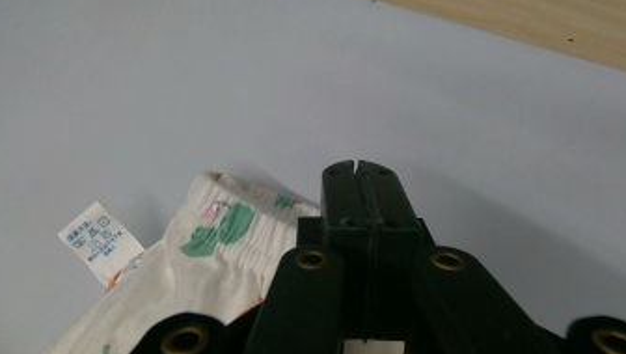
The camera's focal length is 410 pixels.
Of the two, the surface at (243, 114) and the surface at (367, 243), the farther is the surface at (243, 114).
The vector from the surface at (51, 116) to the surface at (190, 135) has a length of 113 mm.
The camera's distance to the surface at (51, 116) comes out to 255 mm.
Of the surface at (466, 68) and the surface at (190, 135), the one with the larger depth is the surface at (190, 135).
